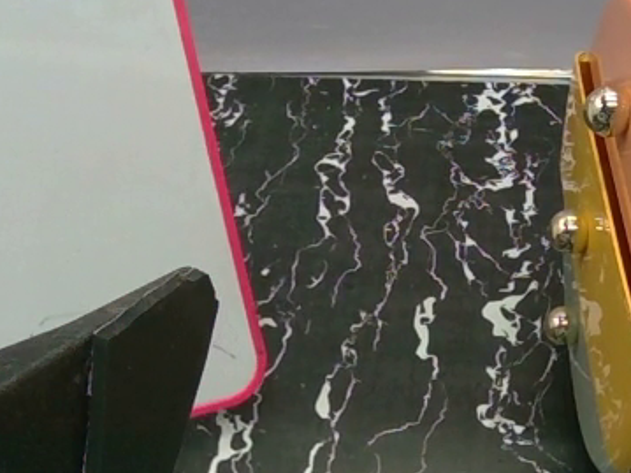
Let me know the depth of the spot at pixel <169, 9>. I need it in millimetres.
about 404 mm

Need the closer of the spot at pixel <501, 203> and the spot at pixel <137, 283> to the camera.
the spot at pixel <137, 283>

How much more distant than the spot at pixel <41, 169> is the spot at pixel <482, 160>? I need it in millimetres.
about 223 mm

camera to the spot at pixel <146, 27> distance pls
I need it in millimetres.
about 403 mm

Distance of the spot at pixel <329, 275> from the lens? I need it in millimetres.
about 555 mm

